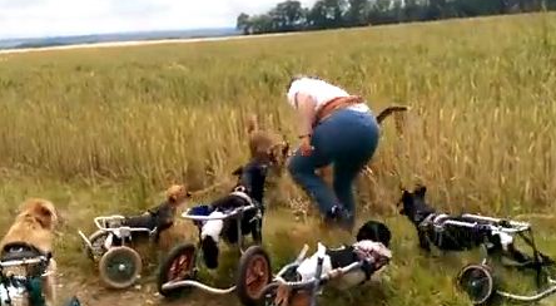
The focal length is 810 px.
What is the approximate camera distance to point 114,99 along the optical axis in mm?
11781

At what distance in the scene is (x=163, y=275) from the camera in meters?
4.58

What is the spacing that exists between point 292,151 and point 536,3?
3594 mm

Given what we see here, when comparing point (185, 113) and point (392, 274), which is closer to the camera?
point (392, 274)

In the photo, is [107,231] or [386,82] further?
[386,82]

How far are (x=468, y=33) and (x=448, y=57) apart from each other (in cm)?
709

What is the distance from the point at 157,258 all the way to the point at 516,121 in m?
2.85

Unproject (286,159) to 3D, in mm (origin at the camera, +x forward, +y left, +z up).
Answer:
(5265, -53, -45)

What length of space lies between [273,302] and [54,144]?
16.8 ft

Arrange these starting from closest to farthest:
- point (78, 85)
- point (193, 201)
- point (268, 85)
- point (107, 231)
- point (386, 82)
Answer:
point (107, 231)
point (193, 201)
point (386, 82)
point (268, 85)
point (78, 85)

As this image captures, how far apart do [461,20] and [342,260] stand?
99.5ft

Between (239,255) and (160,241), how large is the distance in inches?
22.3

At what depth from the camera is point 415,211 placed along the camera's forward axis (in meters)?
4.54

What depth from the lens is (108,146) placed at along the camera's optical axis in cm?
811

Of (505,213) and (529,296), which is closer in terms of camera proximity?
(529,296)

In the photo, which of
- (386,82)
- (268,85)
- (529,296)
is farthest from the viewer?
(268,85)

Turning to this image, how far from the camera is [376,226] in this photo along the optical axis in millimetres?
4536

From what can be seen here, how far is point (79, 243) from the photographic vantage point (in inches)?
225

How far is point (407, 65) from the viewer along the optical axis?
10.6m

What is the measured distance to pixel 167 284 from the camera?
4576 millimetres

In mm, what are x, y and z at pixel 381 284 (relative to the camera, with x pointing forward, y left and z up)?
(4184, -532, -674)

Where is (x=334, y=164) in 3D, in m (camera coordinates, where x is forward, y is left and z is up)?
(4.84, -0.34, -0.07)

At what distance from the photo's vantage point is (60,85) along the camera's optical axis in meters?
15.5
